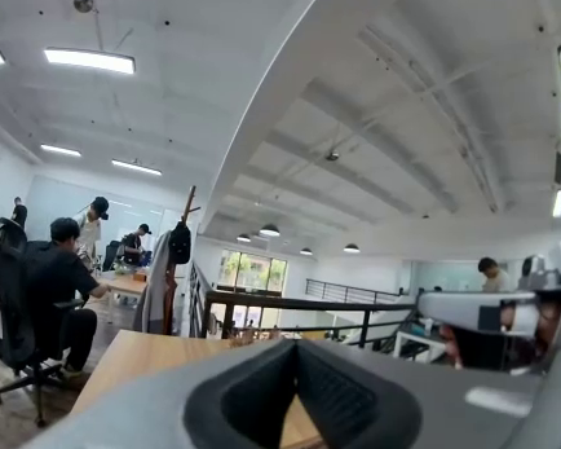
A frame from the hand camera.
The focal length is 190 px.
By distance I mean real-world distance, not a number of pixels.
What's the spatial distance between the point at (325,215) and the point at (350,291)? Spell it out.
nine feet
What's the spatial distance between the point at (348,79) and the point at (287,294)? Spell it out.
twenty-one feet
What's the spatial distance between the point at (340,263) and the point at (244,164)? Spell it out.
nineteen feet
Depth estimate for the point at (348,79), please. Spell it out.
seven feet
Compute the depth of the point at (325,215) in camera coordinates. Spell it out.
twenty-two feet
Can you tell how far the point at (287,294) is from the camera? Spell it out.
twenty-two feet
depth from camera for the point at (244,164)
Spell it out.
six feet
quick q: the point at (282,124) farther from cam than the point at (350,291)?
no
